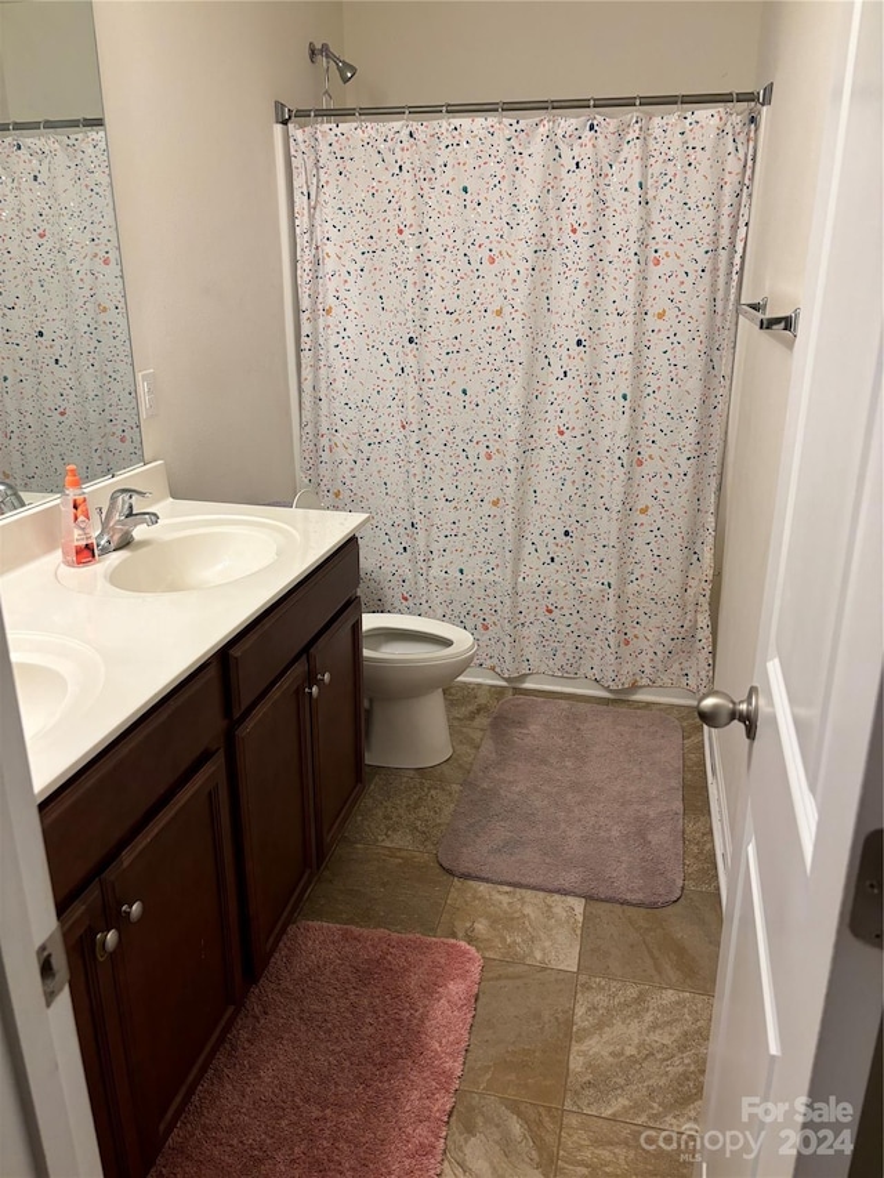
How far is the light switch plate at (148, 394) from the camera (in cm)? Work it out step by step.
Edge pixels: (145, 370), (148, 418)
Physical size ≈ 11.6 cm
Apparent size = √((148 - 145)² + (418 - 370)²) = 48 px
Focal length ≈ 940 px
Distance = focal length · physical size / apparent size = 940 · 11.6 / 48 = 227.2 cm
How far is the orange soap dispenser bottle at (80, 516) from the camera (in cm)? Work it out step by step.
Edge pixels: (69, 464), (81, 567)
Physical size ≈ 20.7 cm
Apparent size = √((81 - 69)² + (567 - 464)²) = 104 px
Distance = focal length · physical size / apparent size = 940 · 20.7 / 104 = 187.1 cm
